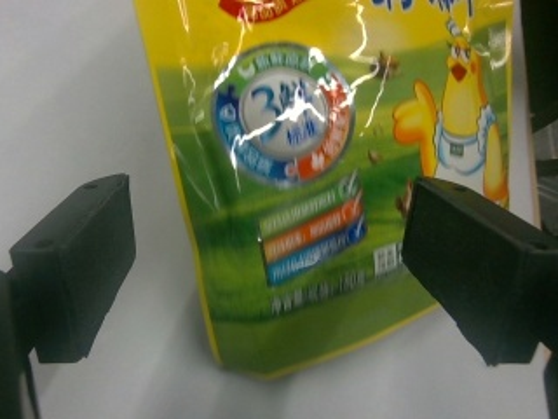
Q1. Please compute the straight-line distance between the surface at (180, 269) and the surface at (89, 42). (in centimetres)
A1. It comes to 14.1 cm.

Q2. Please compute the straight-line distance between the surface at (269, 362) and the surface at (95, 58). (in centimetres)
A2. It comes to 17.2 cm.

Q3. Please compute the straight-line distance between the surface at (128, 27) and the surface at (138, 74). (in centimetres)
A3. It comes to 4.2 cm.

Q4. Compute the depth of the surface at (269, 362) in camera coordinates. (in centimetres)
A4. Close to 12.4 cm.

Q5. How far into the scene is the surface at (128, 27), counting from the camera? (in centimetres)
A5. The depth is 21.0 cm.

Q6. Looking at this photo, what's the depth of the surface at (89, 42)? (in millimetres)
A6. Depth: 195 mm.

